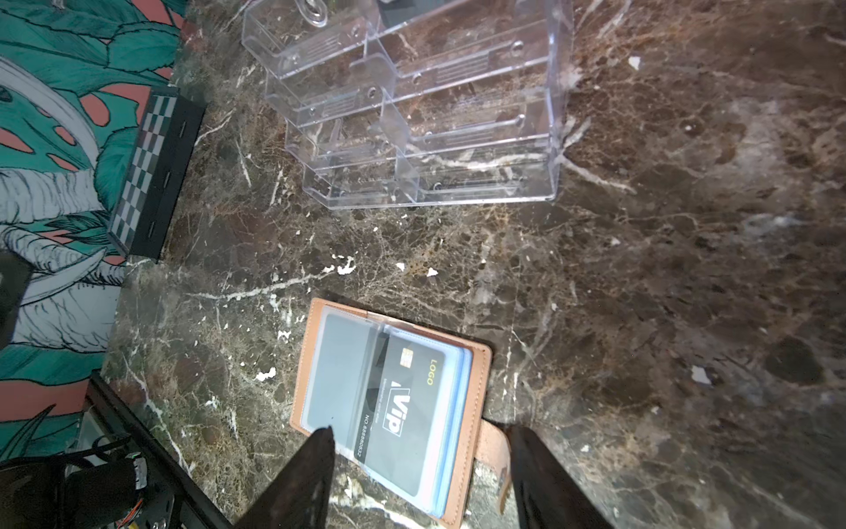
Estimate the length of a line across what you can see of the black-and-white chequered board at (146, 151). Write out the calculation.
Physical size ≈ 22.1 cm
Edges: (120, 240), (163, 95)
Size in the image = √((163 - 120)² + (240 - 95)²) = 151 px
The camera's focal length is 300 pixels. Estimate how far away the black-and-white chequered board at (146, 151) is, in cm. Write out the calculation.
Depth = focal length × physical size / size in the image = 300 × 22.1 / 151 = 43.9 cm
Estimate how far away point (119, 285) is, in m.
0.571
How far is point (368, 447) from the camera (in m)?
0.208
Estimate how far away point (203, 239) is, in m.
0.402
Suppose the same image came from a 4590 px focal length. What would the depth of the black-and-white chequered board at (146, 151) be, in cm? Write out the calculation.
Depth = focal length × physical size / size in the image = 4590 × 22.1 / 151 = 671.8 cm
